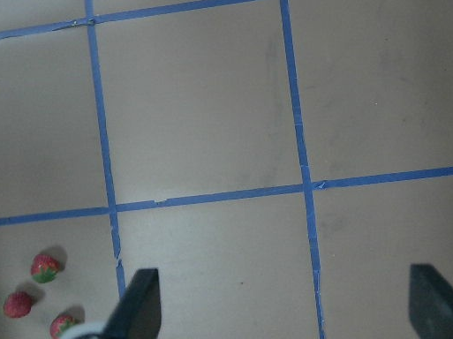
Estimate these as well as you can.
- Straight-line distance, gripper fingertips to the strawberry located at (44,268), in centimetres? No need to be exact.
- 45 cm
